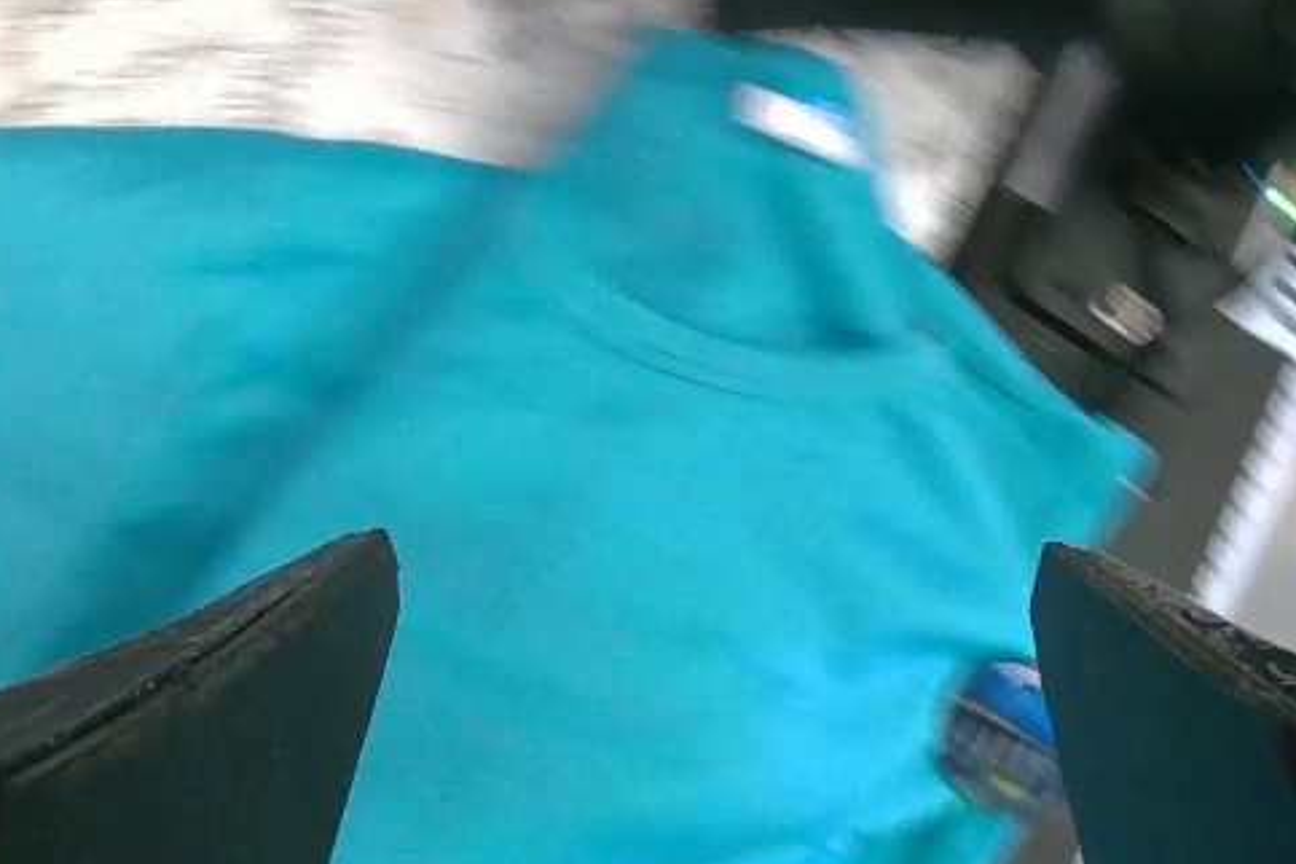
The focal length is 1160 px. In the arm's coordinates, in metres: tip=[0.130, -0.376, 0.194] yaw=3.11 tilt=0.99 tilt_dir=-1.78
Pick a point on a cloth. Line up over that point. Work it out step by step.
Cloth: at (130, 355)
Where the gripper would land: (554, 555)
Offset right in the picture ~ -0.108 m
Offset up in the picture ~ 0.051 m
Picture right, in the arm's axes = (cos(yaw), sin(yaw)) = (cos(3.11), sin(3.11)) = (-1.000, 0.032)
Picture up, in the arm's axes = (-sin(yaw), cos(yaw)) = (-0.032, -1.000)
Move = offset right * picture right + offset up * picture up = -0.108 * (-1.000, 0.032) + 0.051 * (-0.032, -1.000) = (0.106, -0.054) m
New position = tip + move = (0.130, -0.376) + (0.106, -0.054) = (0.236, -0.430) m
Distance to move = sqrt(0.106**2 + (-0.054)**2) = 0.119 m
Lined up to begin with (within 0.02 m)? 0.119 >= 0.02, so no
